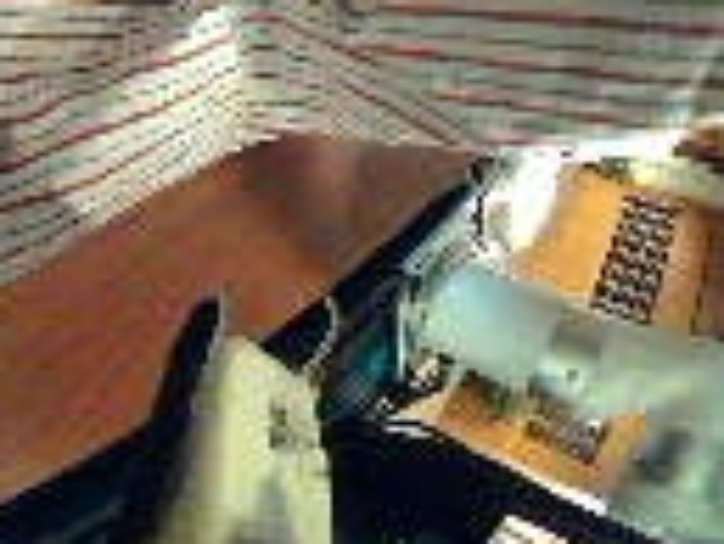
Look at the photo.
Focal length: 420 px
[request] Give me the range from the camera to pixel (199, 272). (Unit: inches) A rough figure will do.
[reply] About 4 in.
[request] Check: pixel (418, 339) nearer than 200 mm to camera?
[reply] No.
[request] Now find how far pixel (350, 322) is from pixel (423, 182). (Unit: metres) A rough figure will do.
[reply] Straight line: 0.16 m.
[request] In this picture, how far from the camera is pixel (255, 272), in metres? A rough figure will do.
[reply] Depth: 0.13 m.
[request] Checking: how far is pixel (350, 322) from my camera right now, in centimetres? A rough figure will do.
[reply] Looks like 33 cm.
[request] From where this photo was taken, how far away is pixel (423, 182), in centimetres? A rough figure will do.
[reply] It's roughly 20 cm from the lens.
